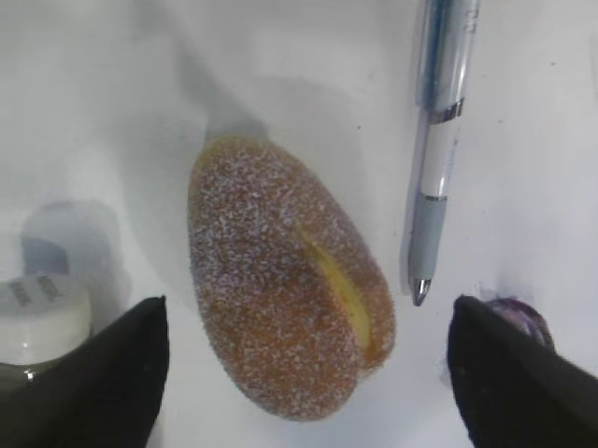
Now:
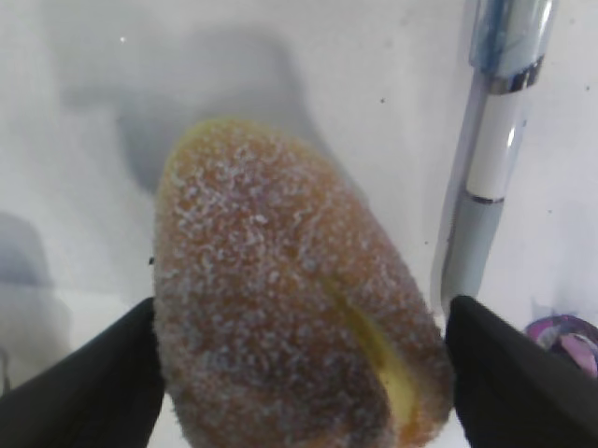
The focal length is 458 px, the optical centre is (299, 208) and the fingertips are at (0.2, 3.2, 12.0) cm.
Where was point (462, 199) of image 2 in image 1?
[418, 200]
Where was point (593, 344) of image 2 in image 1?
[529, 318]
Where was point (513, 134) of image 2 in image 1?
[448, 151]
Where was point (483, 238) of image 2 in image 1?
[434, 227]
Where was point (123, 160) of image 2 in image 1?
[179, 166]
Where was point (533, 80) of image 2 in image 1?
[460, 114]
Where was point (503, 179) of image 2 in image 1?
[444, 183]
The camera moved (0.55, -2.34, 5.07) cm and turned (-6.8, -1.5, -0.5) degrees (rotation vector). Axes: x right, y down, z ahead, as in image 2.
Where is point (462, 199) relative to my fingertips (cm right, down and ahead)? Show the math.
In image 1: (418, 200)
Lens distortion: small
Without the rotation = (418, 200) rotated by (6.8, 1.5, 0.5) degrees = (432, 146)
Parallax in y = 146 − 199 = -53 px
Pixels from centre = 146 − 208 = -62 px
Depth = (focal length × move down − pixels from centre × move ahead) ÷ parallax = (458 × (-2.34) − (-62) × 5.07) ÷ (-53) = (-1071.72 − (-314.34)) ÷ (-53) = -757.38 ÷ (-53) = 14.3 cm
Right of the camera = (x − centre x) × depth ÷ focal length = (462 − 299) × 14.3 ÷ 458 = 5.1 cm
Down from the camera = (y − centre y) × depth ÷ focal length = (199 − 208) × 14.3 ÷ 458 = -0.3 cm
From the fingertips = (right, down, depth) − fingertips = (5.1, -0.3, 14.3) − (0.2, 3.2, 12.0) = (4.9, -3.5, 2.3) cm
Would closing now pinch that exact spot? no
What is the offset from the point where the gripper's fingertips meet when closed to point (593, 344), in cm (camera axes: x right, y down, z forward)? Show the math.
In image 1: (529, 318)
Lens distortion: small
Without the rotation = (529, 318) rotated by (6.8, 1.5, 0.5) degrees = (538, 265)
Parallax in y = 265 − 344 = -79 px
Pixels from centre = 265 − 208 = 57 px
Depth = (focal length × move down − pixels from centre × move ahead) ÷ parallax = (458 × (-2.34) − 57 × 5.07) ÷ (-79) = (-1071.72 − 288.99) ÷ (-79) = -1360.71 ÷ (-79) = 17.2 cm
Right of the camera = (x − centre x) × depth ÷ focal length = (593 − 299) × 17.2 ÷ 458 = 11.0 cm
Down from the camera = (y − centre y) × depth ÷ focal length = (344 − 208) × 17.2 ÷ 458 = 5.1 cm
From the fingertips = (right, down, depth) − fingertips = (11.0, 5.1, 17.2) − (0.2, 3.2, 12.0) = (10.8, 1.9, 5.2) cm
Would closing now pinch that exact spot? no
